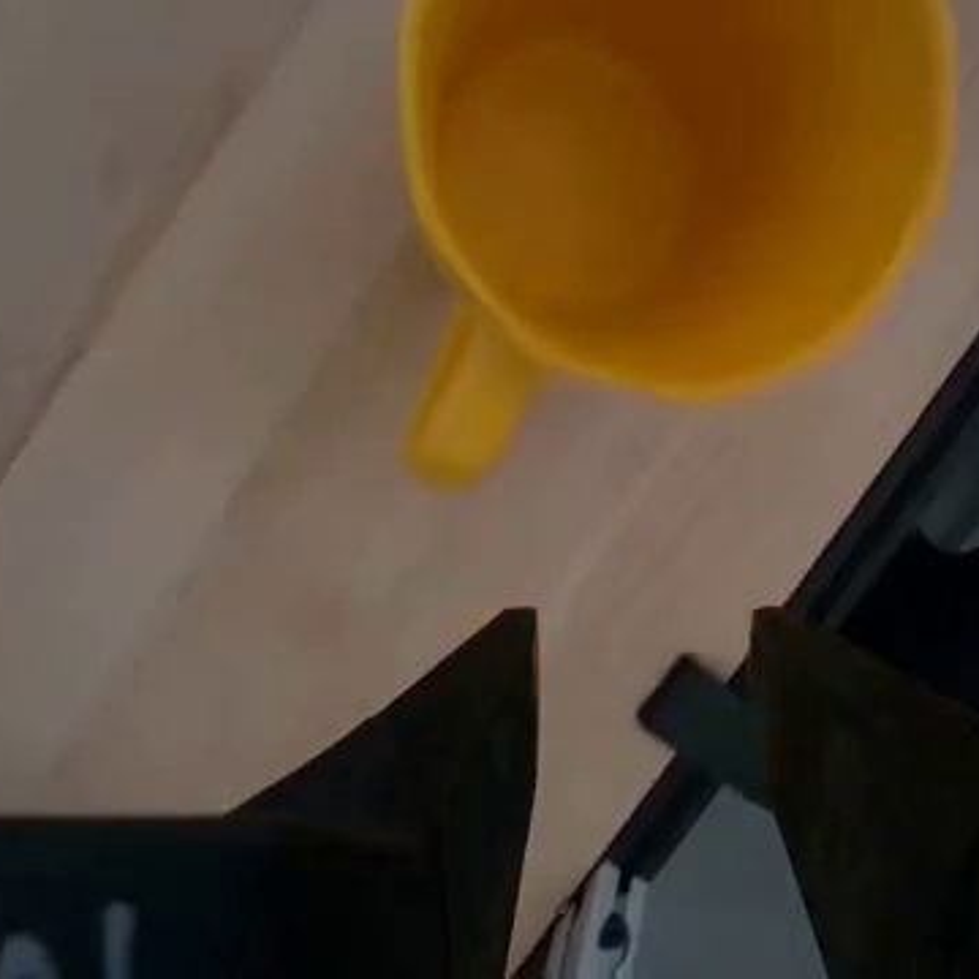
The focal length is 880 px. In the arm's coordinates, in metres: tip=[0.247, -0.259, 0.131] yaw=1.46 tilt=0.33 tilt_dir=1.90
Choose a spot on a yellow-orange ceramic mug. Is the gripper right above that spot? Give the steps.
Yellow-orange ceramic mug: pixel (681, 153)
Spot straight below the gripper: (463, 467)
Gap right in the picture ~ 0.058 m
Gap up in the picture ~ 0.081 m
Picture right, in the arm's axes = (cos(yaw), sin(yaw)) = (cos(1.46), sin(1.46)) = (0.111, 0.994)
Picture up, in the arm's axes = (-sin(yaw), cos(yaw)) = (-0.994, 0.111)
Move = gap right * picture right + gap up * picture up = 0.058 * (0.111, 0.994) + 0.081 * (-0.994, 0.111) = (-0.074, 0.067) m
Target = tip + move = (0.247, -0.259) + (-0.074, 0.067) = (0.173, -0.192) m
Length of the move = sqrt((-0.074)**2 + 0.067**2) = 0.100 m
Lined up (within 0.02 m)? 0.100 >= 0.02, so no
